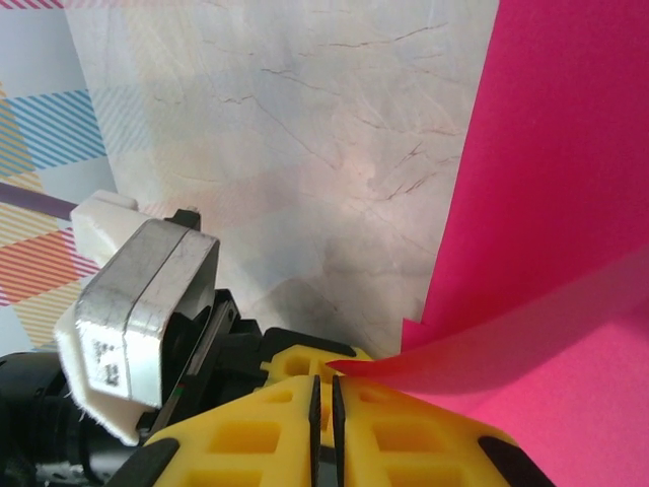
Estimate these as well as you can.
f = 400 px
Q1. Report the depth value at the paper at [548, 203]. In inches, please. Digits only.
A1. 3.5

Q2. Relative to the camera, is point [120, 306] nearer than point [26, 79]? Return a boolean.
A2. True

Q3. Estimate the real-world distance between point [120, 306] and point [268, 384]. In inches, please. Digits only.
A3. 2.7

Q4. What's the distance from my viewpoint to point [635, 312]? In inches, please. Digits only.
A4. 3.2

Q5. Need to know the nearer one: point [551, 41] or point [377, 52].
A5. point [551, 41]

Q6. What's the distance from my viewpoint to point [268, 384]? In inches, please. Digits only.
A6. 5.9

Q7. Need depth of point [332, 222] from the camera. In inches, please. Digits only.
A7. 6.4

